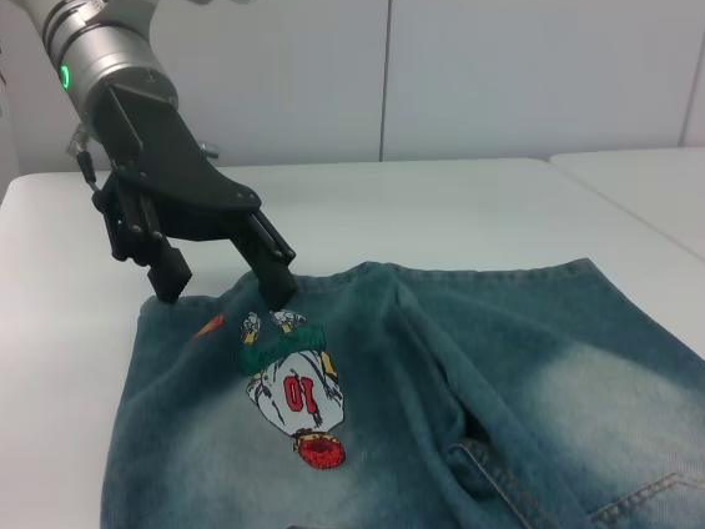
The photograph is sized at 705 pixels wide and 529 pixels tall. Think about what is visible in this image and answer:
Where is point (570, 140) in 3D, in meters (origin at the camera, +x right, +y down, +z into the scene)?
(0.266, -0.152, 0.927)

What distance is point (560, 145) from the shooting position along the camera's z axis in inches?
36.53

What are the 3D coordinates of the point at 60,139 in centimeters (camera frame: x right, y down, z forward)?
(-31.3, -13.5, 81.1)

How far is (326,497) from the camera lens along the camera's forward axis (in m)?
0.38

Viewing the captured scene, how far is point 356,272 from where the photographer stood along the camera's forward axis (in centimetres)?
58.4

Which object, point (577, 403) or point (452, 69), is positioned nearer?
point (577, 403)

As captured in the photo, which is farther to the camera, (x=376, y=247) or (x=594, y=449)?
(x=376, y=247)

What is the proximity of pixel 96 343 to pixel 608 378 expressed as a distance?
32.9 cm

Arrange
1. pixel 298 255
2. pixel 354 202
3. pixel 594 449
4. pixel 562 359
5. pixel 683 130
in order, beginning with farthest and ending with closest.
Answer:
1. pixel 683 130
2. pixel 354 202
3. pixel 298 255
4. pixel 562 359
5. pixel 594 449

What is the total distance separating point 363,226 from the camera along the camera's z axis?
694 mm

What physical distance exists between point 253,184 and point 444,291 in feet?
1.00

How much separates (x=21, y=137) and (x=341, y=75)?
13.68 inches

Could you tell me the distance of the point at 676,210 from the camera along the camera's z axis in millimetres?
765

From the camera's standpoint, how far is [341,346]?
0.50 m

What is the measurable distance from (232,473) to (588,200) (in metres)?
0.52

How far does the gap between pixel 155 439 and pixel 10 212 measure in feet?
1.24

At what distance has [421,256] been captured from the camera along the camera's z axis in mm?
642

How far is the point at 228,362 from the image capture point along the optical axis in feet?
1.55

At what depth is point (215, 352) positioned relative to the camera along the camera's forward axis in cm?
47.9

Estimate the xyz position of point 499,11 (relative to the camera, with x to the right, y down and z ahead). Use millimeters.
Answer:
(162, -279, 835)

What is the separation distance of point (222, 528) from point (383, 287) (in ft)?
0.77

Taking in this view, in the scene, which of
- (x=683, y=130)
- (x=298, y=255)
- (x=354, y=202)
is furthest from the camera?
(x=683, y=130)
